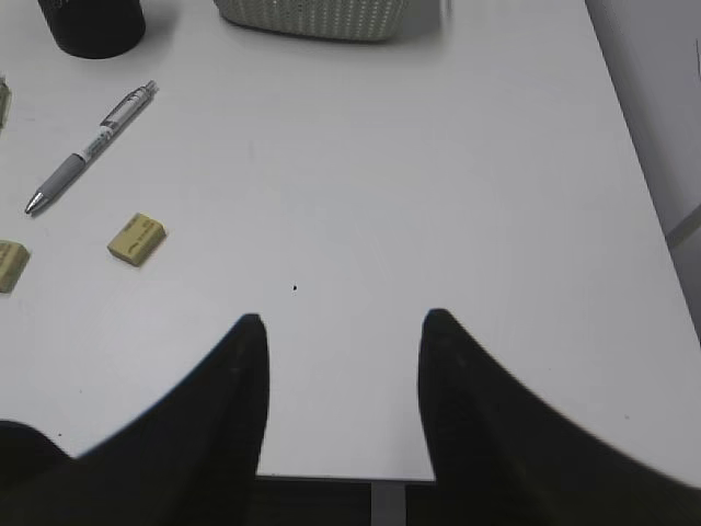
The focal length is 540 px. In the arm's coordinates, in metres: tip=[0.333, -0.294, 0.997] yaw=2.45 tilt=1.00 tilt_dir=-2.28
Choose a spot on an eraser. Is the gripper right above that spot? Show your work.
Eraser: at (137, 240)
Going straight down, the gripper lands at: (330, 495)
Error right in the picture: about -0.126 m
Error up in the picture: about 0.150 m
Picture right, in the arm's axes = (cos(yaw), sin(yaw)) = (cos(2.45), sin(2.45)) = (-0.770, 0.638)
Picture up, in the arm's axes = (-sin(yaw), cos(yaw)) = (-0.638, -0.770)
Move = error right * picture right + error up * picture up = -0.126 * (-0.770, 0.638) + 0.150 * (-0.638, -0.770) = (0.001, -0.196) m
Goal = tip + move = (0.333, -0.294) + (0.001, -0.196) = (0.334, -0.490) m
Length of the move = sqrt(0.001^2 + (-0.196)^2) = 0.196 m
Lined up (within 0.02 m)? 0.196 >= 0.02, so no
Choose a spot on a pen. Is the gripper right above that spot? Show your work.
Pen: at (93, 148)
Going straight down, the gripper lands at: (330, 495)
Error right in the picture: about -0.172 m
Error up in the picture: about 0.228 m
Picture right, in the arm's axes = (cos(yaw), sin(yaw)) = (cos(2.45), sin(2.45)) = (-0.770, 0.638)
Picture up, in the arm's axes = (-sin(yaw), cos(yaw)) = (-0.638, -0.770)
Move = error right * picture right + error up * picture up = -0.172 * (-0.770, 0.638) + 0.228 * (-0.638, -0.770) = (-0.013, -0.285) m
Goal = tip + move = (0.333, -0.294) + (-0.013, -0.285) = (0.320, -0.579) m
Length of the move = sqrt((-0.013)^2 + (-0.285)^2) = 0.285 m
Lined up (within 0.02 m)? 0.285 >= 0.02, so no
